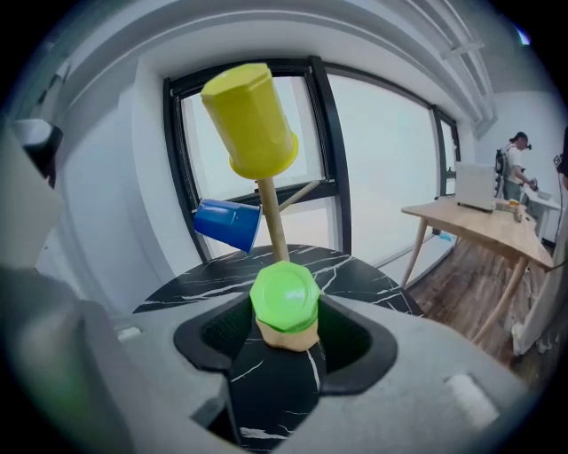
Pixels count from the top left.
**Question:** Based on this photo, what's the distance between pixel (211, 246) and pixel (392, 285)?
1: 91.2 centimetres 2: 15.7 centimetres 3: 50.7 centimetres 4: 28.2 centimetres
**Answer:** 1: 91.2 centimetres

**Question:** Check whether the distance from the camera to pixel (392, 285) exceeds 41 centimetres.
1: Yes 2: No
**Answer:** 2: No

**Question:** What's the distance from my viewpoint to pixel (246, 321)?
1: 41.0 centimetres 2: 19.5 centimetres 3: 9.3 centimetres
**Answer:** 3: 9.3 centimetres

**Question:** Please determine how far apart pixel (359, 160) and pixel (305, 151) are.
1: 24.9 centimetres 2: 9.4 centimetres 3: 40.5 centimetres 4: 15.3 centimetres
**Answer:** 3: 40.5 centimetres

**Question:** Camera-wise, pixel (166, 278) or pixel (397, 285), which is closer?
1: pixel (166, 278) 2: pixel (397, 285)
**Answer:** 2: pixel (397, 285)

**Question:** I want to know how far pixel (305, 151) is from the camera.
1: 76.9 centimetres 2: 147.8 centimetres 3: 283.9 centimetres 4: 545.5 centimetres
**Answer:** 1: 76.9 centimetres

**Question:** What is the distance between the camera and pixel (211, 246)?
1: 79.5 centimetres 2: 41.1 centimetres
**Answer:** 1: 79.5 centimetres

